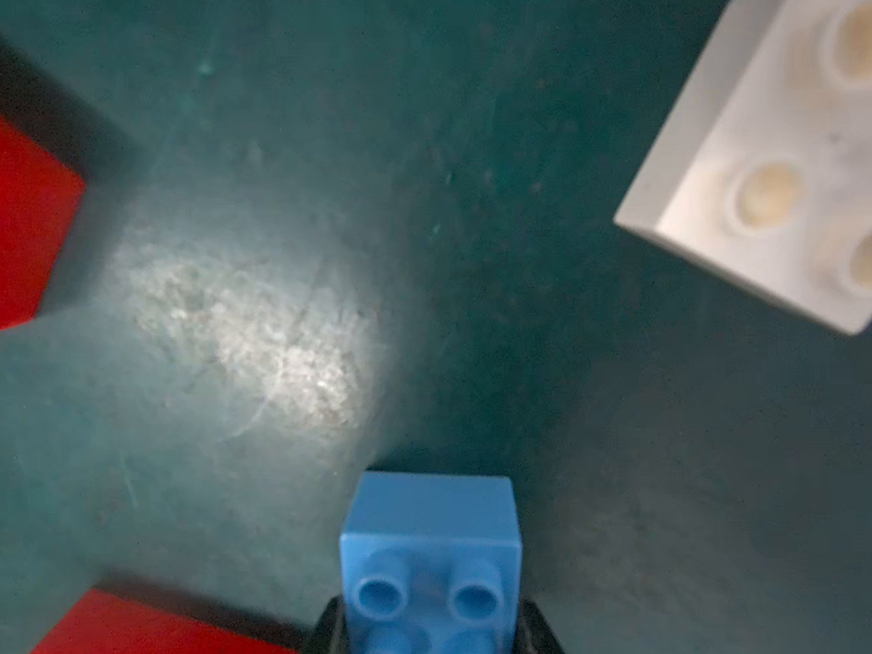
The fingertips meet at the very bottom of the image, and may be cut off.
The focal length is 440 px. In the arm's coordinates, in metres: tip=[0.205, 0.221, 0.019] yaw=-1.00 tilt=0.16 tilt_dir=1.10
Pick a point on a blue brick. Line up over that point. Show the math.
Blue brick: at (432, 541)
Going straight down, the gripper lands at: (433, 631)
Offset right in the picture ~ 0.000 m
Offset up in the picture ~ 0.028 m
Picture right, in the arm's axes = (cos(yaw), sin(yaw)) = (cos(-1.00), sin(-1.00)) = (0.540, -0.841)
Picture up, in the arm's axes = (-sin(yaw), cos(yaw)) = (0.841, 0.540)
Move = offset right * picture right + offset up * picture up = 0.000 * (0.540, -0.841) + 0.028 * (0.841, 0.540) = (0.024, 0.015) m
Target = tip + move = (0.205, 0.221) + (0.024, 0.015) = (0.229, 0.236) m
Distance to move = sqrt(0.024**2 + 0.015**2) = 0.028 m
Lined up already (within 0.02 m)? 0.028 >= 0.02, so no
